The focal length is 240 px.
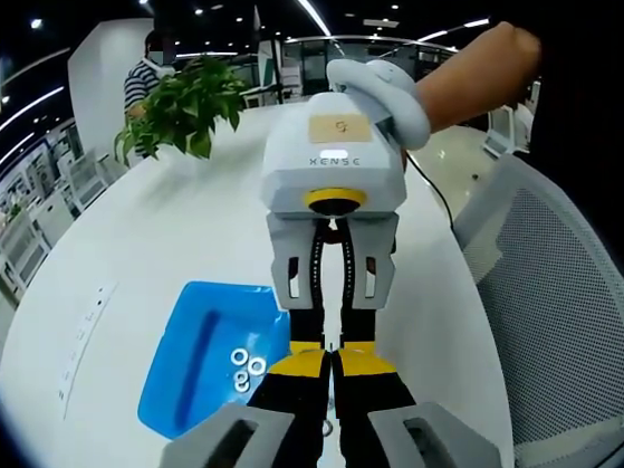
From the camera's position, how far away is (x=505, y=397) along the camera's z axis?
135 millimetres

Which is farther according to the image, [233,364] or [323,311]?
[233,364]

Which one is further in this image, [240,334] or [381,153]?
[240,334]

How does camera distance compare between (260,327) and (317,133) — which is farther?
(260,327)

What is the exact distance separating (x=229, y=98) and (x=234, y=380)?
0.584m

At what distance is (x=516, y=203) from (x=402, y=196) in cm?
27.6

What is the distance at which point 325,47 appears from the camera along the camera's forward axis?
4340mm

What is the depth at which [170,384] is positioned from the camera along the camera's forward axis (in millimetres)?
167

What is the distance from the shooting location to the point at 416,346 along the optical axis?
8.21 inches

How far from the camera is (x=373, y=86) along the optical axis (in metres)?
0.086

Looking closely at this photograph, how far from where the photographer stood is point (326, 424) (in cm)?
15.8

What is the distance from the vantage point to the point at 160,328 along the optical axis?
0.801 feet

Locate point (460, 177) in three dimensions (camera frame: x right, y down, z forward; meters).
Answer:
(1.624, -0.652, 2.181)

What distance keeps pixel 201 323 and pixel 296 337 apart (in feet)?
0.523

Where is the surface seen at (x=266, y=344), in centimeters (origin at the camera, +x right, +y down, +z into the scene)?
(-5.0, 11.6, 22.7)

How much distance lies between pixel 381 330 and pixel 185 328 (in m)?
0.213

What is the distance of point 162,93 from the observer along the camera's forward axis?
435 mm
